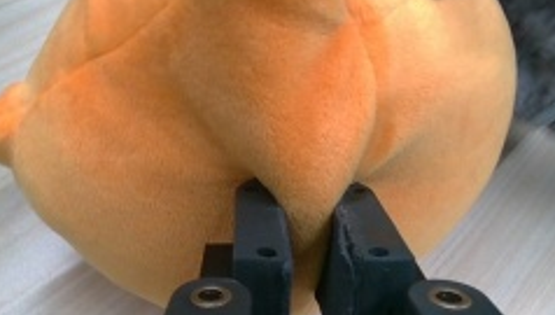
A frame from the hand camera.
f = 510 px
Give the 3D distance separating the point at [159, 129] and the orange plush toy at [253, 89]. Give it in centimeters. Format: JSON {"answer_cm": 2.1}
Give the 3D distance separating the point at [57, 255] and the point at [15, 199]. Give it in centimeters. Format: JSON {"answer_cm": 2.9}
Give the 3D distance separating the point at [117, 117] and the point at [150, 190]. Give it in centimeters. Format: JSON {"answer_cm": 1.5}
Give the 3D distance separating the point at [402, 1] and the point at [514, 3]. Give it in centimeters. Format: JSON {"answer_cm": 10.5}
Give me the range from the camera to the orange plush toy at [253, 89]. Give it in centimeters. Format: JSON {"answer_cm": 8.7}
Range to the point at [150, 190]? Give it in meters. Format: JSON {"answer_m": 0.097}
